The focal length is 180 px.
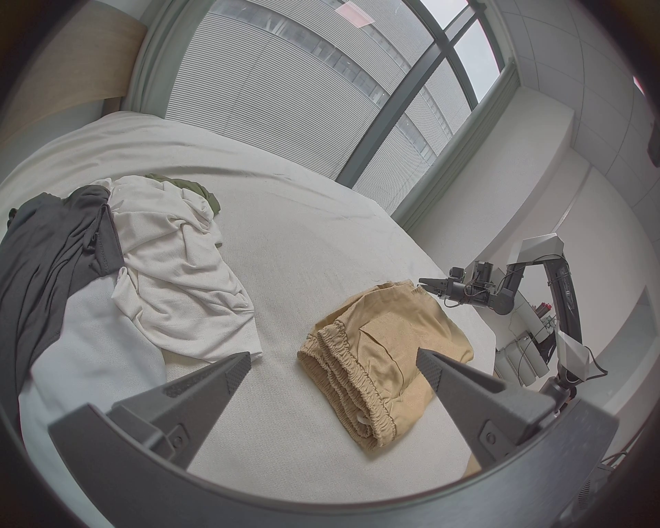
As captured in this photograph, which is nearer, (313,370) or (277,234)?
(313,370)

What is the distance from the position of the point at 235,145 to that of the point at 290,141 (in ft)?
1.731

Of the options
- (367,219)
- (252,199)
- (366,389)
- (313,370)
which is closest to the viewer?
(366,389)

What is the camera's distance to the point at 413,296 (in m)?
0.399

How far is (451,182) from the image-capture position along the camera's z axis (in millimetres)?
1633

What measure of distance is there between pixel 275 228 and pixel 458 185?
2135mm

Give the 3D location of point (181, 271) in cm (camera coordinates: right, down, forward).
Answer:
(-15.5, 0.8, 15.4)

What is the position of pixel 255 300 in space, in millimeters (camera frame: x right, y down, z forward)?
(-98, 49, 224)

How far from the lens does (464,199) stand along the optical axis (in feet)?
5.174

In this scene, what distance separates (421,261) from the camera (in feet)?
2.860

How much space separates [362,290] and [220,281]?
0.275m

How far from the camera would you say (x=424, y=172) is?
5.152 feet

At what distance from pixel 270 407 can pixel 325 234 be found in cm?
40.1

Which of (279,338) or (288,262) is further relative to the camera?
(288,262)

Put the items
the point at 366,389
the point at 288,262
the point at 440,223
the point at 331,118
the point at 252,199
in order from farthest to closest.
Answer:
the point at 440,223, the point at 331,118, the point at 252,199, the point at 288,262, the point at 366,389

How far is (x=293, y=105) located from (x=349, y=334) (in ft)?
4.237

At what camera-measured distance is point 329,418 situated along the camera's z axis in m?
0.158

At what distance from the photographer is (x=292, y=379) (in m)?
0.175

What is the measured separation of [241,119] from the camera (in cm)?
80.6

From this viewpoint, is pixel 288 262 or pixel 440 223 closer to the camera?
pixel 288 262

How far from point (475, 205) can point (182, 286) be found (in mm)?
2248

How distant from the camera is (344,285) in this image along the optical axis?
1.167 ft

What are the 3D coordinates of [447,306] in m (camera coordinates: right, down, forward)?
(0.455, 0.165, 0.600)
